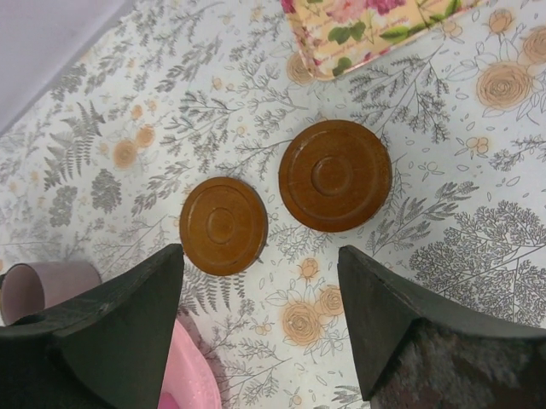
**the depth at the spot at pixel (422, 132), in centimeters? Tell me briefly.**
About 33.5 cm.

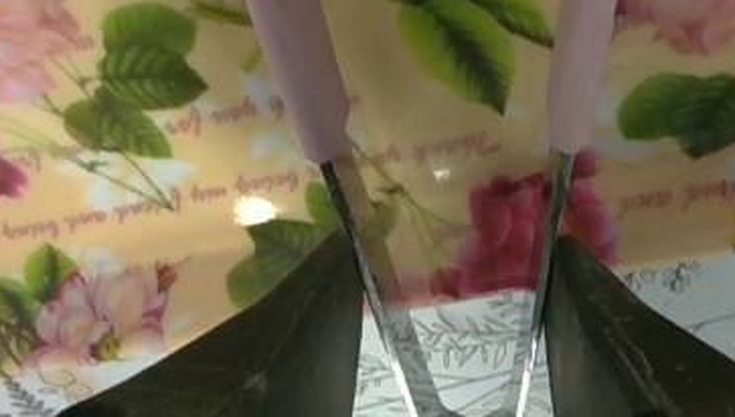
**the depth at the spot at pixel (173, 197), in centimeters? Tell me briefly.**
About 17.1 cm.

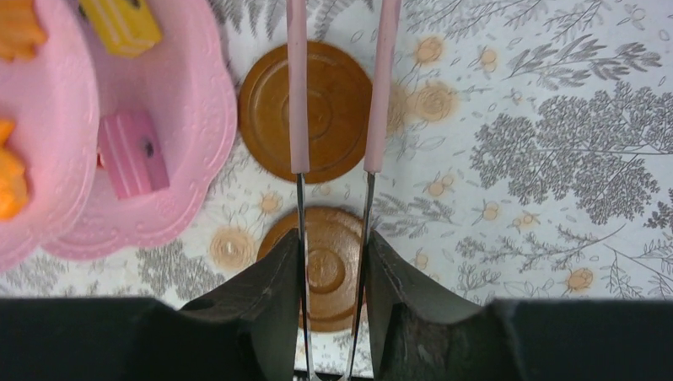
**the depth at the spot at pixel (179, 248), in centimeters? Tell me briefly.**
About 31.9 cm.

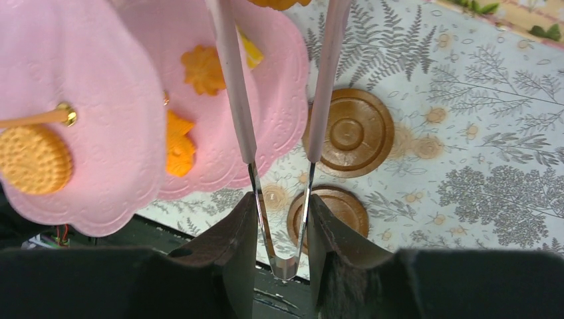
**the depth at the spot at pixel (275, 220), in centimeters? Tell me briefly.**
About 40.9 cm.

